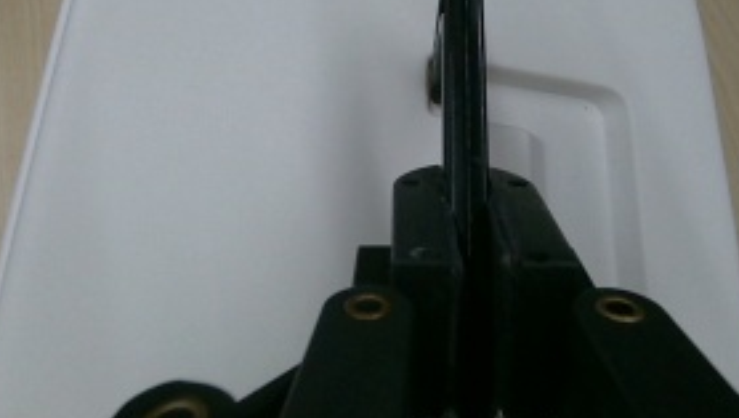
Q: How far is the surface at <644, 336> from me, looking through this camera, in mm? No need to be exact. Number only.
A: 63
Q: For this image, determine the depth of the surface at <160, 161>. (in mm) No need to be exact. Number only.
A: 111
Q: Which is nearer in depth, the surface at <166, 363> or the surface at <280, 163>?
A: surface at <166, 363>
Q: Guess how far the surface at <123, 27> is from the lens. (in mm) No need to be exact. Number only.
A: 119
